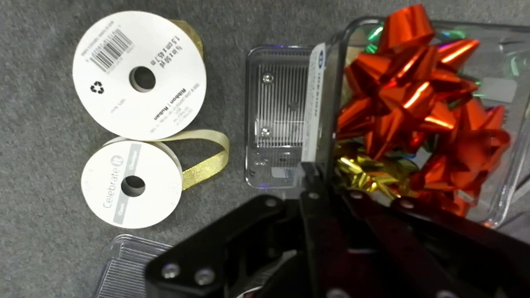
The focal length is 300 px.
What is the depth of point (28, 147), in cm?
25.7
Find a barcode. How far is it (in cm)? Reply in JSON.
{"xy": [116, 44], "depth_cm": 22.8}
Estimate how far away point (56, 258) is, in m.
0.290
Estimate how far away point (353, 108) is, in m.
0.144
